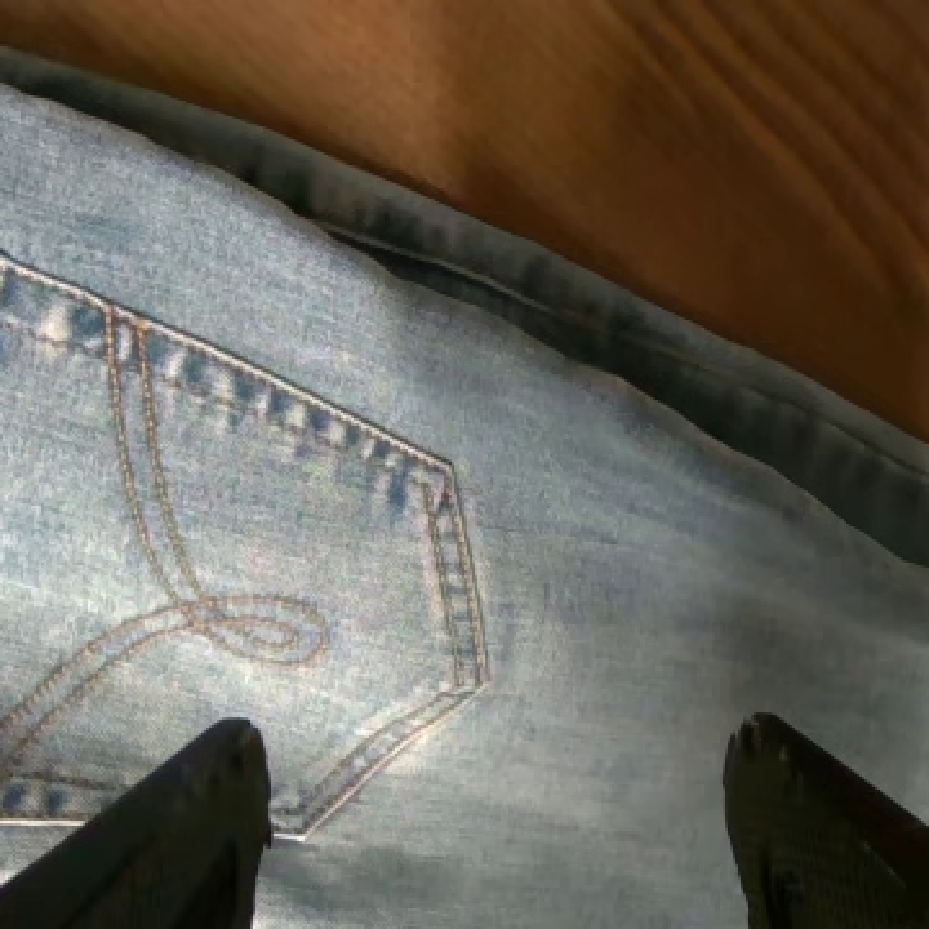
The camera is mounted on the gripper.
Query: Imagine arms parked at each side of the frame. Which arm, right or left, would need to stretch less to reach the stitched back pocket?
Result: left
Query: To set a cup down as far from the stitched back pocket as possible, which side of the image should it go on, right or left?
Result: right
